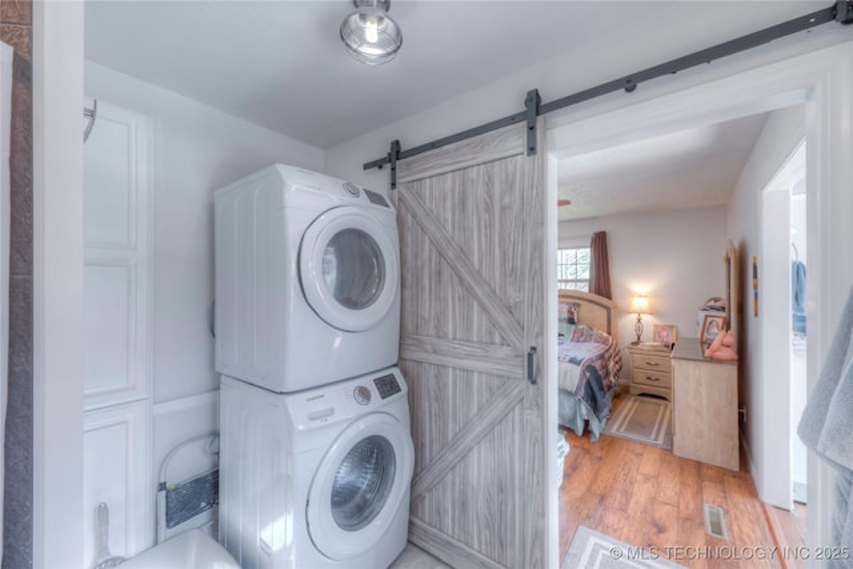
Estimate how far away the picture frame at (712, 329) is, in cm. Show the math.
Endpoints: (715, 314), (707, 345)
Actual span ≈ 31.3 cm
Span in the image = sqrt((715 - 707)^2 + (345 - 314)^2) = 32 px
Focal length ≈ 340 px
Distance from the camera = focal length * actual span / span in the image = 340 * 31.3 / 32 = 332.6 cm
